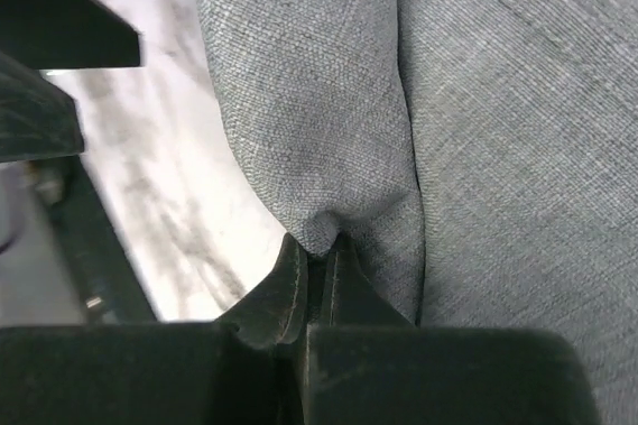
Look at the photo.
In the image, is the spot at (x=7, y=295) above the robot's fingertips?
No.
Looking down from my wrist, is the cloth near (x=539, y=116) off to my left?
No.
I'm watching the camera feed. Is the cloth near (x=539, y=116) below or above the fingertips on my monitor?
Above.
